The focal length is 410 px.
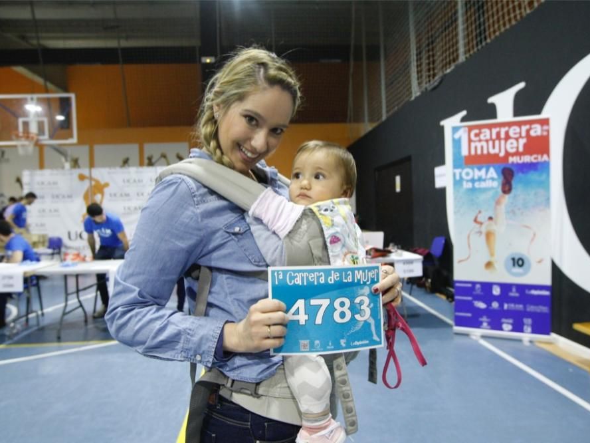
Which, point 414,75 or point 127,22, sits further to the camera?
point 127,22

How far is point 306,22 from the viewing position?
420 inches

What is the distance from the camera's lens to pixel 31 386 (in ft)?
11.8

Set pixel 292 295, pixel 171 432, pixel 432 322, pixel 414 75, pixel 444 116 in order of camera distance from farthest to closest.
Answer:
pixel 414 75
pixel 444 116
pixel 432 322
pixel 171 432
pixel 292 295

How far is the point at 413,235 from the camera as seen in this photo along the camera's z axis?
7.63m

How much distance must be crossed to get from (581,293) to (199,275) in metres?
4.06

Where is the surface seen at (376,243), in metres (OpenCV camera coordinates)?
(1.16, 0.32, 5.88)

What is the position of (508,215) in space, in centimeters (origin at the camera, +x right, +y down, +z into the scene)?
(218, -6, 421)

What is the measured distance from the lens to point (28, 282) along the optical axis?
5.34 m

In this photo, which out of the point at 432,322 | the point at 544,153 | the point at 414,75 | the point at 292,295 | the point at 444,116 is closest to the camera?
the point at 292,295

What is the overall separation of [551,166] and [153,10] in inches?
402

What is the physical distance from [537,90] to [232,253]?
4.51m

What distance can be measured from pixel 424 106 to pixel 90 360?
5877 millimetres

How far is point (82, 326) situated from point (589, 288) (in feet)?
18.7

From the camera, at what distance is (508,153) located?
416 centimetres

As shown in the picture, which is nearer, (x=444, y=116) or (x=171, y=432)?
(x=171, y=432)

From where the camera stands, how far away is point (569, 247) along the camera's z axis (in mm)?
3840

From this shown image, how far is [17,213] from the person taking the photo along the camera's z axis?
348 inches

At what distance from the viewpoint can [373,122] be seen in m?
10.5

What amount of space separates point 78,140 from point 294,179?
11.5 m

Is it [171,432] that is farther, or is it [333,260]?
[171,432]

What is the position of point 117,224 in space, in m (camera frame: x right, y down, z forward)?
(-2.58, 0.04, 6.06)

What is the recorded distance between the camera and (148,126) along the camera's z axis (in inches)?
460
